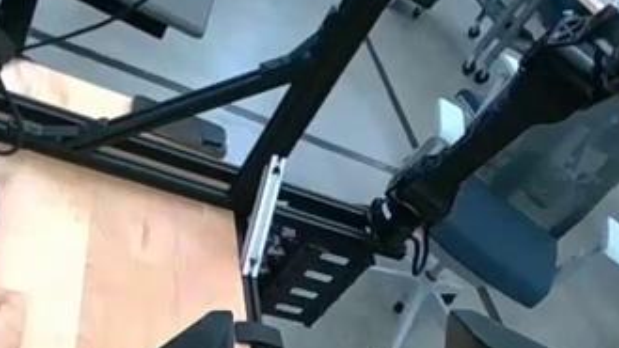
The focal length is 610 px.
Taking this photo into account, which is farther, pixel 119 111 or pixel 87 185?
pixel 119 111

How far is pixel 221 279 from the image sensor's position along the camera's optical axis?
0.71 m

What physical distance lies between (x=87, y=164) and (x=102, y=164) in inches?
0.69

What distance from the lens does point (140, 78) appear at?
99.12 inches

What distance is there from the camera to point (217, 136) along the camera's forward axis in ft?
2.95

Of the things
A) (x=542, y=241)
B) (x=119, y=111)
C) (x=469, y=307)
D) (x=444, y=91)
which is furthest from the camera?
(x=444, y=91)

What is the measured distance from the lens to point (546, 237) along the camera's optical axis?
6.644ft

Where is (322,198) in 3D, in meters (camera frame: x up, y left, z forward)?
(-0.038, -0.019, 0.924)

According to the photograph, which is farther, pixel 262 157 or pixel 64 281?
pixel 262 157

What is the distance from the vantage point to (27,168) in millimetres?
670

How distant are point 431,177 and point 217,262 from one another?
32.8 centimetres

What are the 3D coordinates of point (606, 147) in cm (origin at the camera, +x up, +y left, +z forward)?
(8.7, -102.2, 215.5)

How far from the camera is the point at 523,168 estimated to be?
2201 millimetres

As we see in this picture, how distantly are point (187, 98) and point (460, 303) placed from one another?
77.92 inches

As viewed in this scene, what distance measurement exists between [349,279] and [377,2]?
0.43 meters

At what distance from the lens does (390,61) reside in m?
4.42

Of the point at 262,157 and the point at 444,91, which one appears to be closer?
the point at 262,157

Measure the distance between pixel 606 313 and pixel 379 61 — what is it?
216.3 cm

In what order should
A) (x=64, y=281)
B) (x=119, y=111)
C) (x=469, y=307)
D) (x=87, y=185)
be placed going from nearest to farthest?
(x=64, y=281) < (x=87, y=185) < (x=119, y=111) < (x=469, y=307)

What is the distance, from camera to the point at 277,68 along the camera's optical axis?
703 mm

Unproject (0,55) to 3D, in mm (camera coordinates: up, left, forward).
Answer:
(126, 328, 643)

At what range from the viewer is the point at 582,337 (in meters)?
2.80

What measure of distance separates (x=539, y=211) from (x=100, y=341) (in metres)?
1.85
